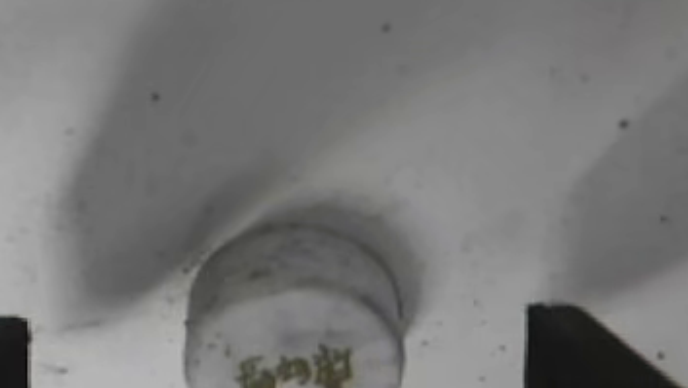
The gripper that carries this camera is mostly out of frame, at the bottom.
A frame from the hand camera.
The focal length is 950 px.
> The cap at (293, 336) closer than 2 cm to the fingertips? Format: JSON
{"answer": true}
